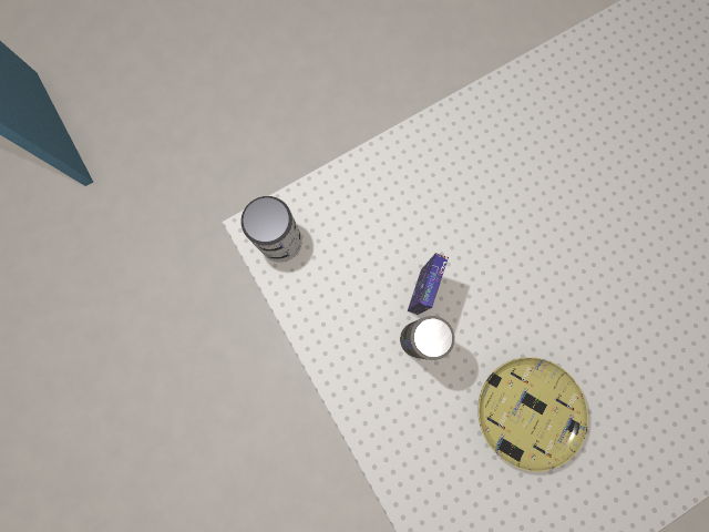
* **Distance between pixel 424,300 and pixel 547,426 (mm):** 279
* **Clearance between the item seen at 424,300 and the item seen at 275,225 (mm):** 184
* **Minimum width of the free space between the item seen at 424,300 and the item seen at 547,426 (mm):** 132
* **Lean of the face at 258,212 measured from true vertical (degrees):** 90
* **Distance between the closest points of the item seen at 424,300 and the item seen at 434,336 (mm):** 10
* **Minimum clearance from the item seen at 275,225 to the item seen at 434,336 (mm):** 196
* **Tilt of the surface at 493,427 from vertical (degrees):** 89
